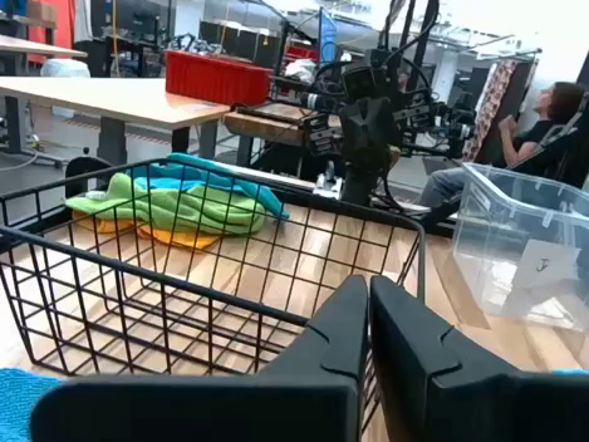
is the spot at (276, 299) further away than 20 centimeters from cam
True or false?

true

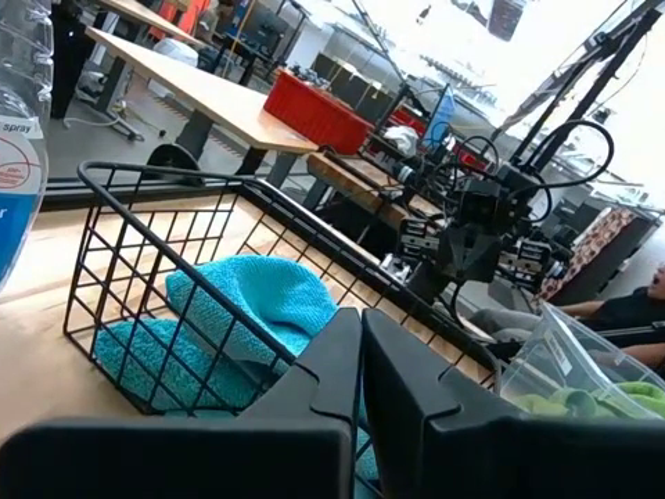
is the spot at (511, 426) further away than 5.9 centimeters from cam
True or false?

false

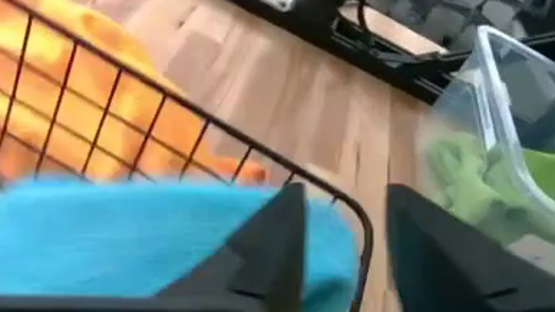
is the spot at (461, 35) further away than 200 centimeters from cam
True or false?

true

